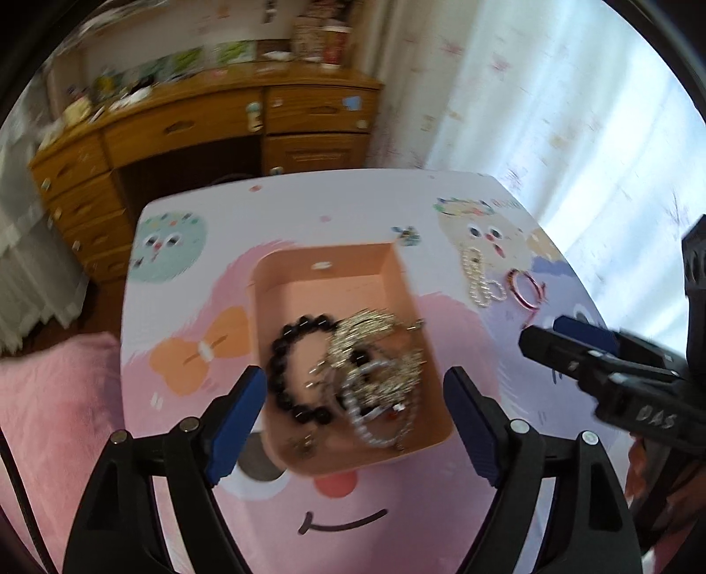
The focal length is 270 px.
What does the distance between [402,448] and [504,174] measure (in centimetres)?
56.7

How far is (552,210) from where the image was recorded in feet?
1.30

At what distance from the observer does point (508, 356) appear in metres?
0.26

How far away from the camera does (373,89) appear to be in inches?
24.48

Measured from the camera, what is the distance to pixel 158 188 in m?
0.76

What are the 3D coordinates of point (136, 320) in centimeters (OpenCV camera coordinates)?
(-21.6, 2.1, 20.9)

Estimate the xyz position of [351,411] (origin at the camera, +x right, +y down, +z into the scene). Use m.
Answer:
(0.000, 0.077, 0.175)

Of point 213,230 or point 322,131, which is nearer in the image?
point 213,230

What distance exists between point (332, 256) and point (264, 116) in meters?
0.63

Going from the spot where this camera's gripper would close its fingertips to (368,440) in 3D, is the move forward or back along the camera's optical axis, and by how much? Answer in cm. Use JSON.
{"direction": "forward", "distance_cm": 4.5}

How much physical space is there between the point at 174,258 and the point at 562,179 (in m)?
0.62

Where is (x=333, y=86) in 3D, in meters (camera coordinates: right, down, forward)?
(-0.050, -0.590, 0.586)

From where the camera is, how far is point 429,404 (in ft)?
0.63

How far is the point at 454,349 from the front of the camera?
9.92 inches

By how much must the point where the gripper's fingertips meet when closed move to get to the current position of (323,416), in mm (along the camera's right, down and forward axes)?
(-21, 53, 58)

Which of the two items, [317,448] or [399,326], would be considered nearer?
[317,448]

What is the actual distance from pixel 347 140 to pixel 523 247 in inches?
25.17

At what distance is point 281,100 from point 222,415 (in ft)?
2.55

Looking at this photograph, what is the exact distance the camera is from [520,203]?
1.518 feet

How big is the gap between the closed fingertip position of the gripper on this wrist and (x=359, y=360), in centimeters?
8.0

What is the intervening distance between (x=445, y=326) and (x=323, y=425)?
0.15 metres

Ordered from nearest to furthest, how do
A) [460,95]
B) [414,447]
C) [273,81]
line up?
1. [414,447]
2. [460,95]
3. [273,81]

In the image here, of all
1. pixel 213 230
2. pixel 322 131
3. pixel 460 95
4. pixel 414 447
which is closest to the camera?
pixel 414 447

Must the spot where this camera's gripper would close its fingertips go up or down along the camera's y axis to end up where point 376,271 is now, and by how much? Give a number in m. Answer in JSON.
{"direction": "up", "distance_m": 0.063}

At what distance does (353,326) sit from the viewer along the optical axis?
0.20 m

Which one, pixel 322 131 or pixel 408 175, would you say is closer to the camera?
pixel 408 175

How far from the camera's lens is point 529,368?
253 mm
